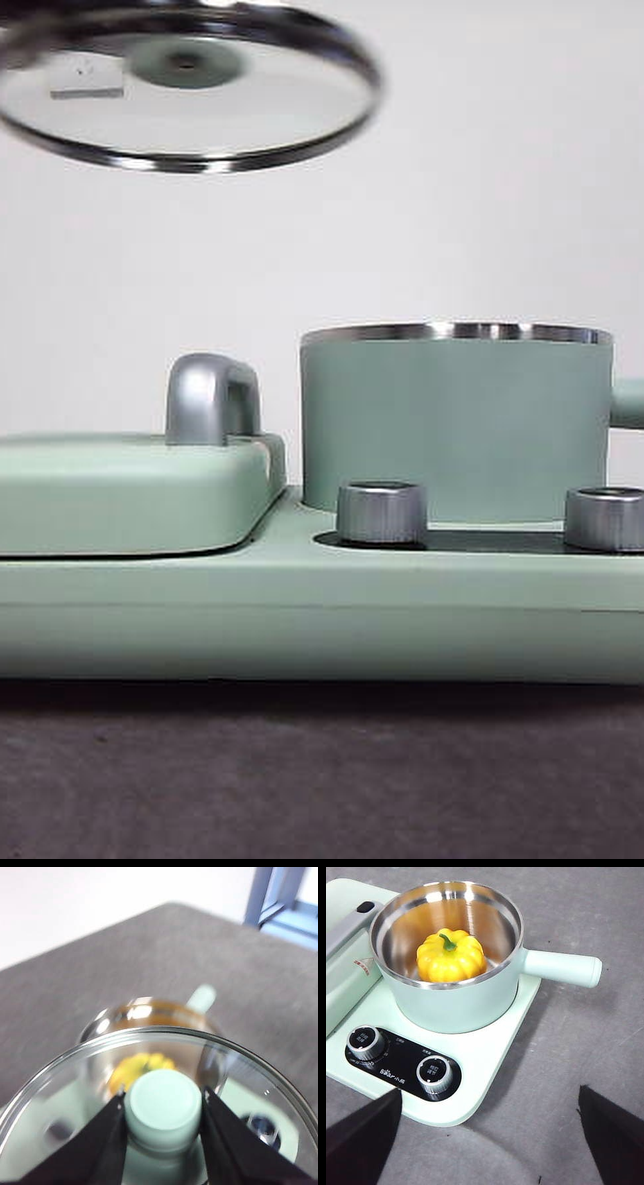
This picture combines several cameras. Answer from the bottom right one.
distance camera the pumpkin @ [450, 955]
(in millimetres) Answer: Depth: 332 millimetres.
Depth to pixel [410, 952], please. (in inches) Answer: It's 13.9 inches away.
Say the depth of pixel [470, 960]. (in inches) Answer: Close to 13.0 inches.
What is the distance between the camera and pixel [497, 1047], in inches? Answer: Looks like 12.7 inches.
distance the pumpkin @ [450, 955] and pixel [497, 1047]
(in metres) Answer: That's roughly 0.115 metres.
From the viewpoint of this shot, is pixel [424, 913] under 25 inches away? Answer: yes
